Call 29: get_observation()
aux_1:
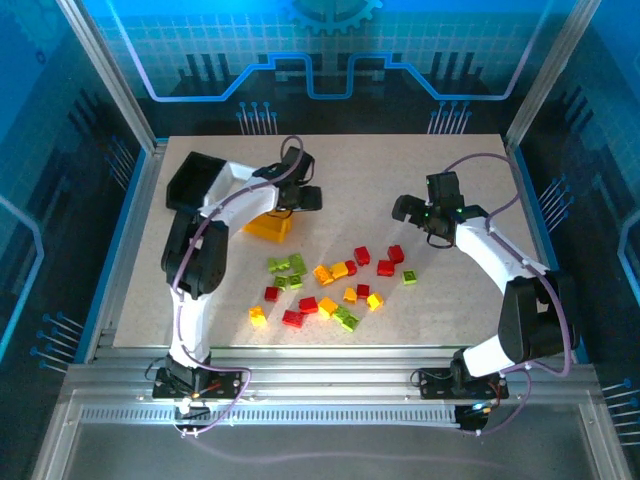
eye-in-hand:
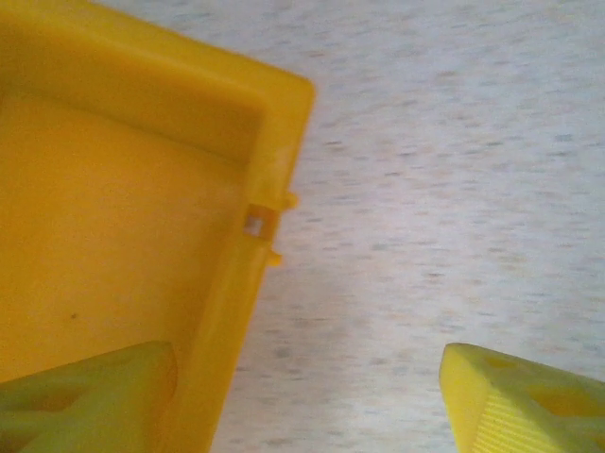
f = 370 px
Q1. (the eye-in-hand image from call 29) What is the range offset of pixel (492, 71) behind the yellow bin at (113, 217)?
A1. approx. 3.5 centimetres

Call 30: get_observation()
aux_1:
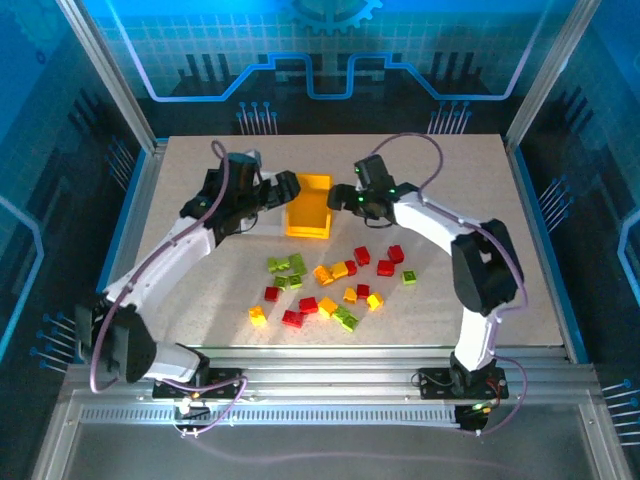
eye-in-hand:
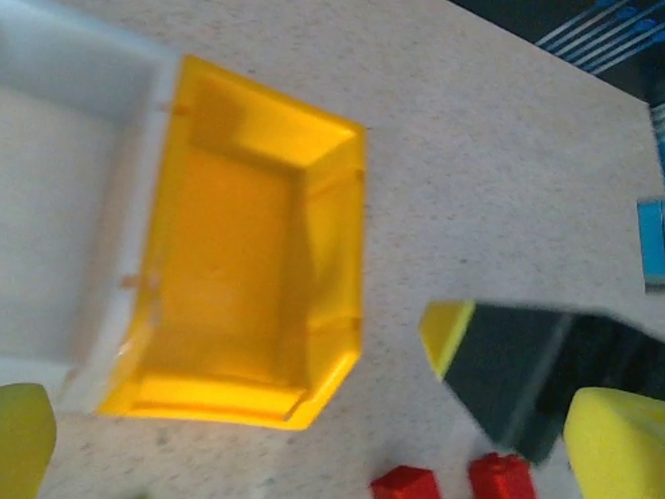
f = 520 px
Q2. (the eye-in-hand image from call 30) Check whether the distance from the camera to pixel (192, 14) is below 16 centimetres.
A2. nope

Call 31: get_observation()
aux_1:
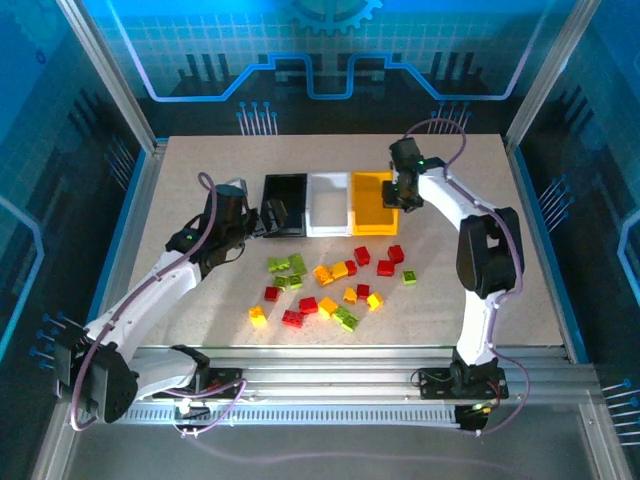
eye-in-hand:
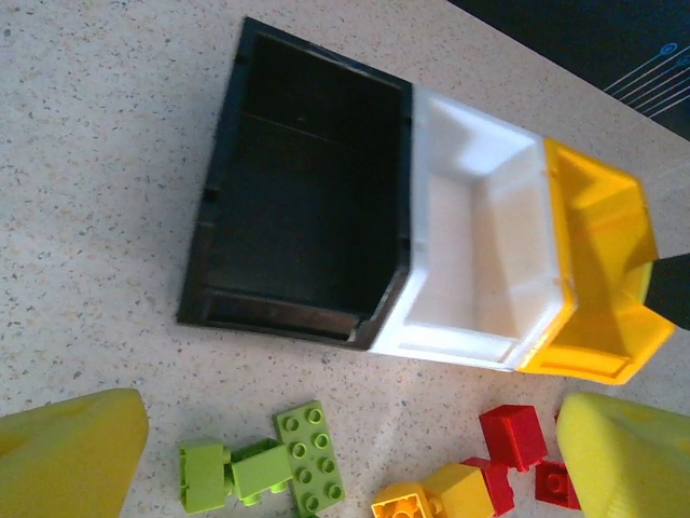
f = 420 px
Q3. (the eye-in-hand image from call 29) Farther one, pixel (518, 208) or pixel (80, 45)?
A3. pixel (518, 208)

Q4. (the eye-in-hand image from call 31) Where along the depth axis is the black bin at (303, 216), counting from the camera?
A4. approx. 31.5 centimetres

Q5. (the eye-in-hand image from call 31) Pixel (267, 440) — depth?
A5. approx. 26.2 centimetres

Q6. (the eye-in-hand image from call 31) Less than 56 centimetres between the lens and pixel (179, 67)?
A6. yep

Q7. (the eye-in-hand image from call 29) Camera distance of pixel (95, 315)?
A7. approx. 13.9 centimetres

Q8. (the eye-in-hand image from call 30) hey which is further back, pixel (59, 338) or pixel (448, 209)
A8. pixel (448, 209)

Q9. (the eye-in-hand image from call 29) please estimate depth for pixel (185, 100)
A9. approx. 11.2 centimetres

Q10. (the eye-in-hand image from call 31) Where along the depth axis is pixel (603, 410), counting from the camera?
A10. approx. 7.9 centimetres

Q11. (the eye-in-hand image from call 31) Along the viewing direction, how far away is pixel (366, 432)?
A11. approx. 29.6 centimetres

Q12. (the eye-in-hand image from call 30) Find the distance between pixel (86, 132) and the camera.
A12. approx. 30.2 centimetres

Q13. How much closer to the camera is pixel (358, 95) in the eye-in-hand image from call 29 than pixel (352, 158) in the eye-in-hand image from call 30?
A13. 14.8 centimetres

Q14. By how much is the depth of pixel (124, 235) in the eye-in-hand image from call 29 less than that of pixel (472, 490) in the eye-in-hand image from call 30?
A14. 26.4 centimetres

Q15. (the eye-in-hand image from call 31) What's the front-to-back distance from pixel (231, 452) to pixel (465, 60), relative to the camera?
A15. approx. 21.6 centimetres

